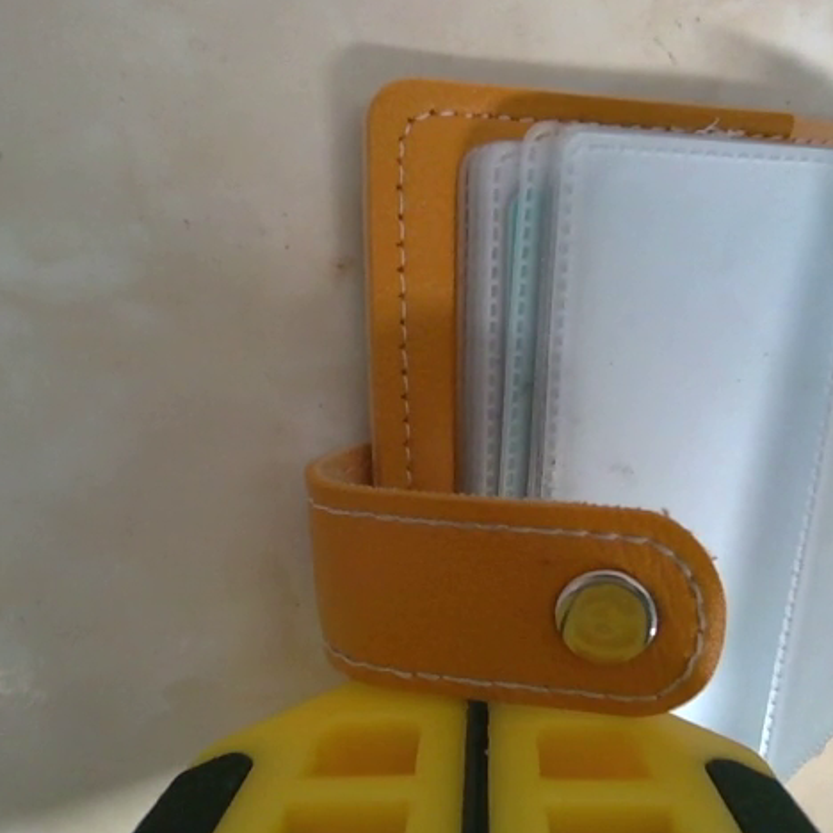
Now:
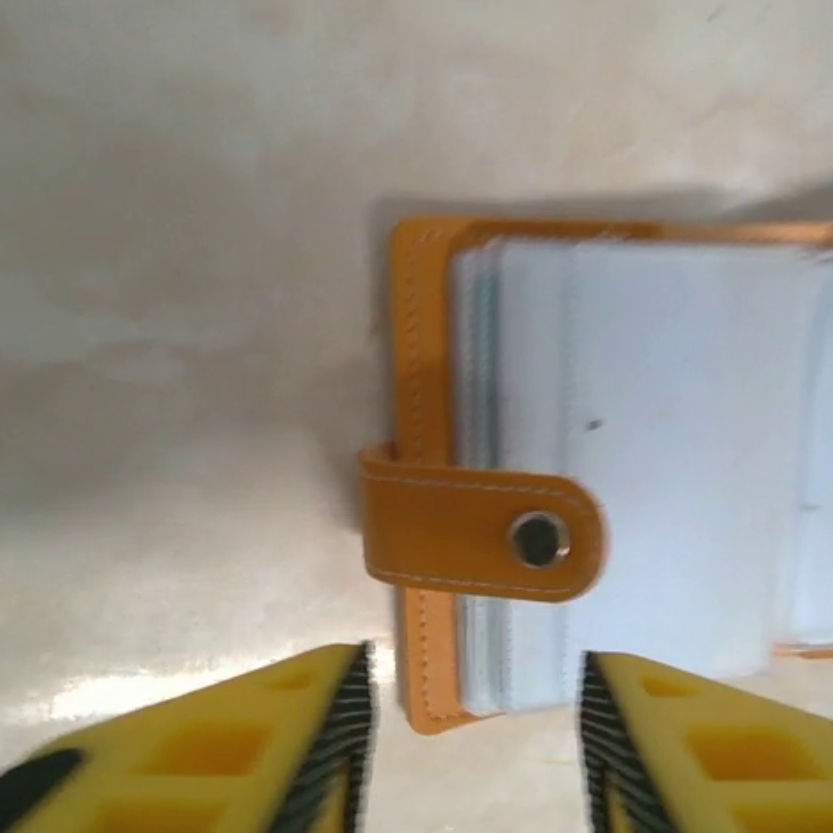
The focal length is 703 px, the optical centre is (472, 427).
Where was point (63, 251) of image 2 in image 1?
out of view
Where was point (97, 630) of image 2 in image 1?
out of view
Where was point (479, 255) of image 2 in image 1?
[519, 150]
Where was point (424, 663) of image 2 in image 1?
hidden
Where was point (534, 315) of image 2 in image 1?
[600, 249]
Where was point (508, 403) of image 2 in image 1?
[551, 388]
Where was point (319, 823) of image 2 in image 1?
on the gripper
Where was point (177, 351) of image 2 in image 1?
[6, 296]
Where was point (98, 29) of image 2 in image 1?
out of view
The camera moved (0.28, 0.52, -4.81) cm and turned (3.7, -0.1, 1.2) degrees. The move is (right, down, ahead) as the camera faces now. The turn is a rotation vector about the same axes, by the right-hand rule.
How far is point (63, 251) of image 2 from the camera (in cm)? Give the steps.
Match in image 1: out of view, so can't triangulate
Depth ≈ 11.1 cm
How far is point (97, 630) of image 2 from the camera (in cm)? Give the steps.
Match in image 1: out of view, so can't triangulate
Depth ≈ 12.2 cm
